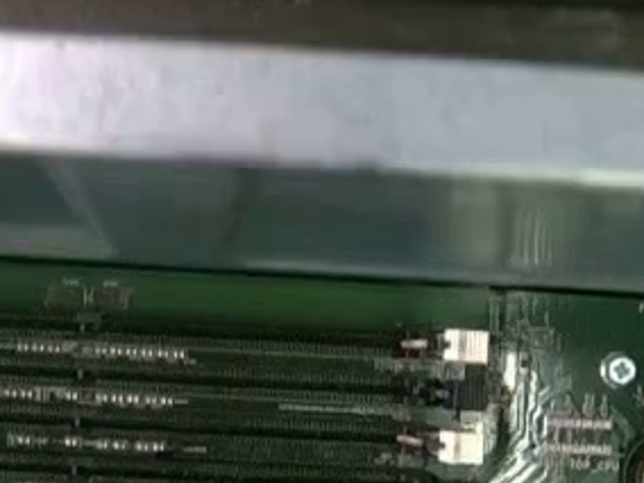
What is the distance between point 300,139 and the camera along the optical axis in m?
0.050

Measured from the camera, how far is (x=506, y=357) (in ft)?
0.673

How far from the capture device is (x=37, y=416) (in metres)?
0.185

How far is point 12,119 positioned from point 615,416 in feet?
0.609

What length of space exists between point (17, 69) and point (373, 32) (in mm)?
19

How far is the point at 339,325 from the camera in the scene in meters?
0.198

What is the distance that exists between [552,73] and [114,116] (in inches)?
0.95

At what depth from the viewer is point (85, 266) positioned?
190mm

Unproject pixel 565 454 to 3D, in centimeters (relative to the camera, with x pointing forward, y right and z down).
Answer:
(20.5, 5.4, 4.8)

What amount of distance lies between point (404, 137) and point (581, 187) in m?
0.011

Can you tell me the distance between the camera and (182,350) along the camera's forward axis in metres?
0.192

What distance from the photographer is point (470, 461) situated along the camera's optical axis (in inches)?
7.21

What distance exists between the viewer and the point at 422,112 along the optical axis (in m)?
0.051

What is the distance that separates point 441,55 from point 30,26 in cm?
2.2

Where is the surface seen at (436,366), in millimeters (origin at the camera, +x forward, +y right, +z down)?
(191, 23, 26)

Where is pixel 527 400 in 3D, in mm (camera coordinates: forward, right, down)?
(205, 45, 36)

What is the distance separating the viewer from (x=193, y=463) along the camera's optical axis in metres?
0.189
